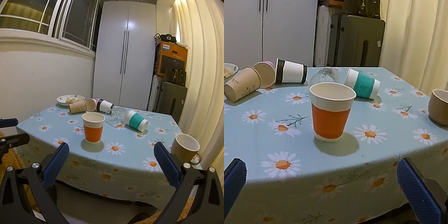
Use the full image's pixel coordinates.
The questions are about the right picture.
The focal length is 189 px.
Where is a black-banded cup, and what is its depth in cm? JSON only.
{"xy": [290, 70], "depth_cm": 52.7}
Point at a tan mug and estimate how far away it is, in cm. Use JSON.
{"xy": [446, 107], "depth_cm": 38.2}
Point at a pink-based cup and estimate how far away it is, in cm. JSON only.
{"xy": [265, 74], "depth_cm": 50.2}
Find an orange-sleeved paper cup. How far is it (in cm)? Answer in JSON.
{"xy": [332, 112], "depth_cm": 30.0}
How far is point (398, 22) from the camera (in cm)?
126.7
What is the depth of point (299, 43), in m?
1.737
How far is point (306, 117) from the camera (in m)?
0.404
